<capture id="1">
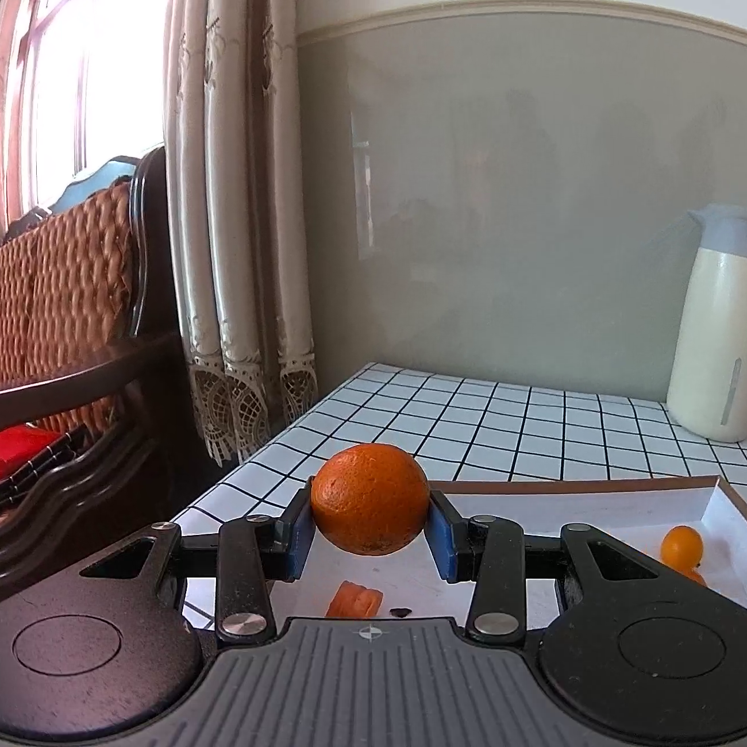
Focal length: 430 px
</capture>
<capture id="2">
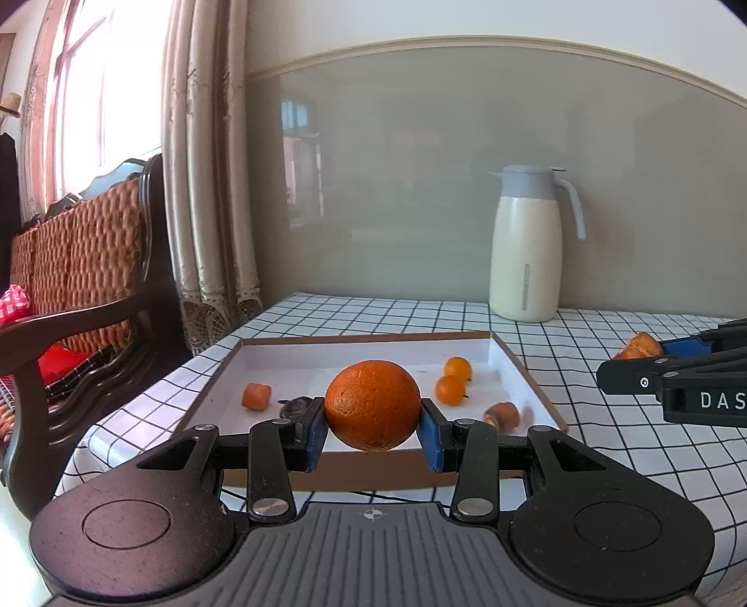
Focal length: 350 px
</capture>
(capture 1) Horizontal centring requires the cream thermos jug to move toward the left.
